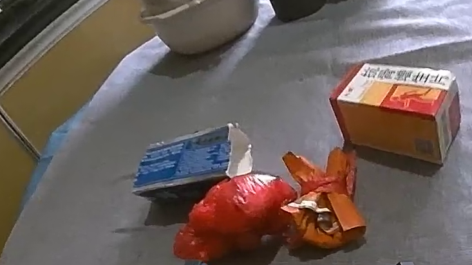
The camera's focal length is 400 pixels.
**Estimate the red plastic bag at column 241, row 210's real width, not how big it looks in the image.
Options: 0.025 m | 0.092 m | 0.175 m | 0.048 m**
0.048 m

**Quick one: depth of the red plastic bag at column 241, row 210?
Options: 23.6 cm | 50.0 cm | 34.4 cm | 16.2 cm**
23.6 cm

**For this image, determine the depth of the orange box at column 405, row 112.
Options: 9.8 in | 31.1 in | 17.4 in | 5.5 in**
9.8 in

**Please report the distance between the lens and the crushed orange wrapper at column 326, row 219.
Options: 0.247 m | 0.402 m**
0.247 m

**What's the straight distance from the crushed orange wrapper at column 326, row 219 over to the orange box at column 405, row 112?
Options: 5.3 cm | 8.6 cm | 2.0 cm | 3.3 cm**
8.6 cm

